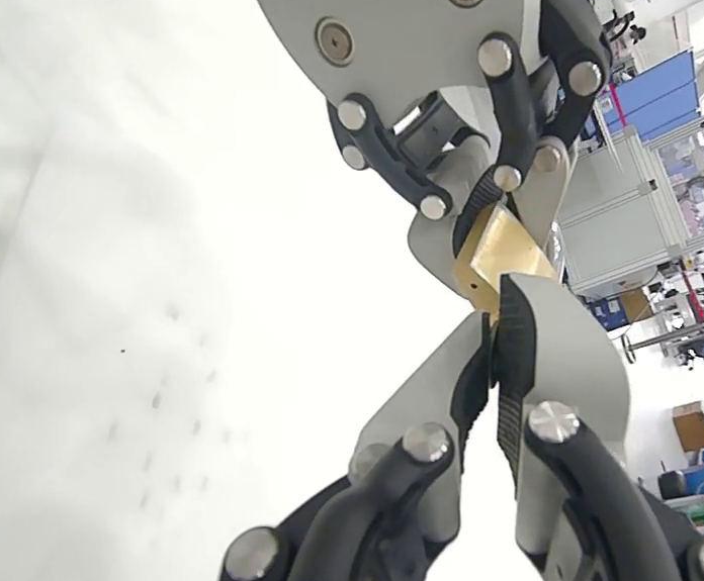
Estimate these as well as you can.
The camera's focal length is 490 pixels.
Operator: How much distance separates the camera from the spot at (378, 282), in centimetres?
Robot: roughly 44.3 cm
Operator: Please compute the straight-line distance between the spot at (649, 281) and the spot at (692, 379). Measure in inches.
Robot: roughly 162.9 in
